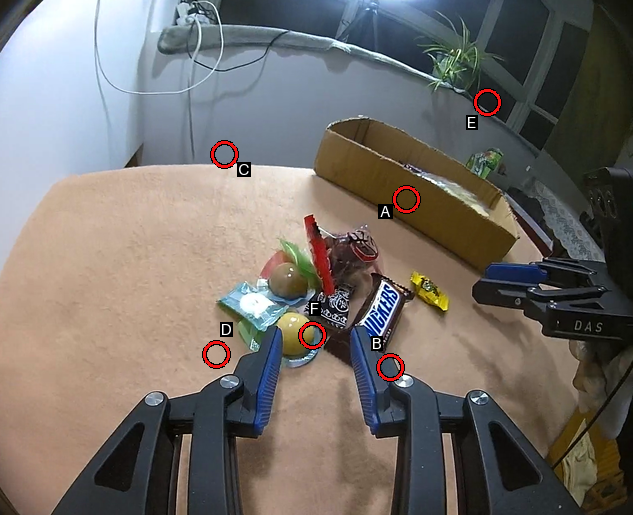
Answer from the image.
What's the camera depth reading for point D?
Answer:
around 136 millimeters
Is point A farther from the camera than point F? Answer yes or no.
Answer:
yes
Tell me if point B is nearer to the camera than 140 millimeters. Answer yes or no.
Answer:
yes
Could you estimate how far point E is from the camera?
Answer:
around 1337 millimeters
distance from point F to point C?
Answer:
around 652 millimeters
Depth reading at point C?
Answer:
around 644 millimeters
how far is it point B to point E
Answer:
around 2153 millimeters
